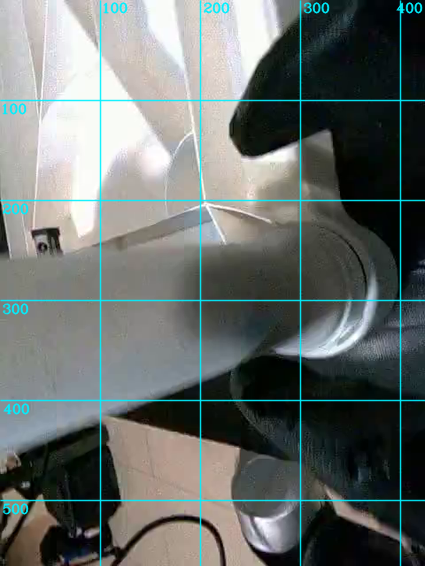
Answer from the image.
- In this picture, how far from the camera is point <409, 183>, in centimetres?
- approx. 14.0cm
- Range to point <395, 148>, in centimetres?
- approx. 14.3cm
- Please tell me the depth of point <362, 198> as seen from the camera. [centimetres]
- approx. 15.3cm
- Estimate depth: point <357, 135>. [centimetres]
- approx. 15.3cm
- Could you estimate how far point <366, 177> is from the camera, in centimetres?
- approx. 15.2cm
